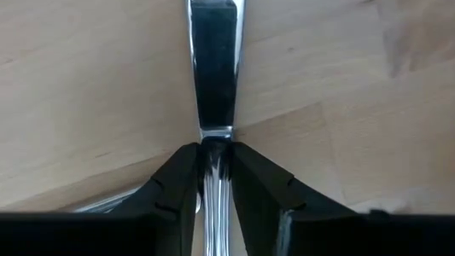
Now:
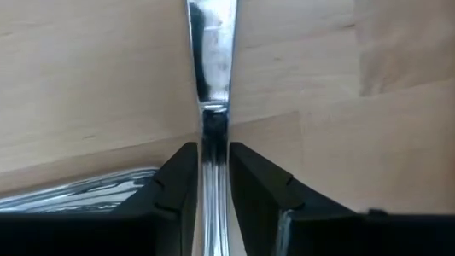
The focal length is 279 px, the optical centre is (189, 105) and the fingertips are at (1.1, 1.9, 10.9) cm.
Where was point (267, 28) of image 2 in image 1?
[275, 15]
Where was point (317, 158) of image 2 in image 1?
[350, 152]
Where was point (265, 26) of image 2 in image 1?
[273, 12]
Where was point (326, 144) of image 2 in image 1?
[357, 136]
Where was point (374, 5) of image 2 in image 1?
out of view
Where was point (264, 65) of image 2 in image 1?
[276, 56]
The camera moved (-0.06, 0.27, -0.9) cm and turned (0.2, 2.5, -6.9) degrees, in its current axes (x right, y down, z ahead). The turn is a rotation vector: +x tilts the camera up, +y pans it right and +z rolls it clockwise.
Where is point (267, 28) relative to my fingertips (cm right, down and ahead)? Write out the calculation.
Match in image 1: (275, 15)
Lens distortion: small
Without the rotation = (275, 15) rotated by (-0.2, -2.5, 6.9) degrees = (272, 27)
Parallax in x = 272 - 267 = 5 px, too small to triangulate
Estimated depth ≈ 10.7 cm
Right of the camera = (x - centre x) × depth / focal length = (267 - 189) × 10.7 / 279 = 3.0 cm
Down from the camera = (y - centre y) × depth / focal length = (28 - 105) × 10.7 / 279 = -3.0 cm
Offset = (right, down, depth) - fingertips = (3.0, -3.0, 10.7) - (1.1, 1.9, 10.9) = (1.9, -4.9, -0.2) cm
Would the fingertips close on that exact spot? no
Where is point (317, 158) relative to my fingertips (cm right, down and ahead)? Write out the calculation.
Match in image 1: (350, 152)
Lens distortion: small
Without the rotation = (350, 152) rotated by (-0.2, -2.5, 6.9) degrees = (328, 170)
Parallax in y = 170 - 158 = 12 px
Pixels from centre = 170 - 105 = 65 px
Depth = (focal length × move down - pixels from centre × move ahead) / parallax = (279 × 0.27 - 65 × (-0.9)) / 12 = (75.33 - (-58.5)) / 12 = 133.83 / 12 = 11.2 cm
Right of the camera = (x - centre x) × depth / focal length = (317 - 189) × 11.2 / 279 = 5.1 cm
Down from the camera = (y - centre y) × depth / focal length = (158 - 105) × 11.2 / 279 = 2.1 cm
Offset = (right, down, depth) - fingertips = (5.1, 2.1, 11.2) - (1.1, 1.9, 10.9) = (4.0, 0.2, 0.3) cm
Would the fingertips close on that exact spot? maybe
